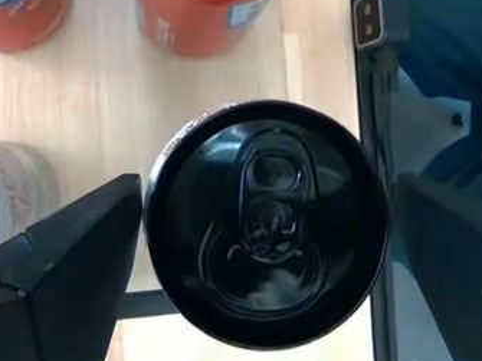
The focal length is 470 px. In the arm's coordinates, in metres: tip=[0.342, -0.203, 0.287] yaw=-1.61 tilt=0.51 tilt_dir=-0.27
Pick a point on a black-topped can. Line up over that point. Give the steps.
Black-topped can: pixel (264, 248)
Where the gripper would land: (273, 195)
Gap right in the picture ≈ -0.004 m
Gap up in the picture ≈ -0.011 m
Picture right, in the arm's axes = (cos(yaw), sin(yaw)) = (cos(-1.61), sin(-1.61)) = (-0.039, -0.999)
Picture up, in the arm's axes = (-sin(yaw), cos(yaw)) = (0.999, -0.039)
Move = gap right × picture right + gap up × picture up = -0.004 × (-0.039, -0.999) + (-0.011) × (0.999, -0.039) = (-0.011, 0.004) m
Goal = tip + move = (0.342, -0.203) + (-0.011, 0.004) = (0.331, -0.199) m
Length of the move = √((-0.011)² + 0.004²) = 0.012 m
Already lined up (within 0.02 m)? 0.012 < 0.02, so yes
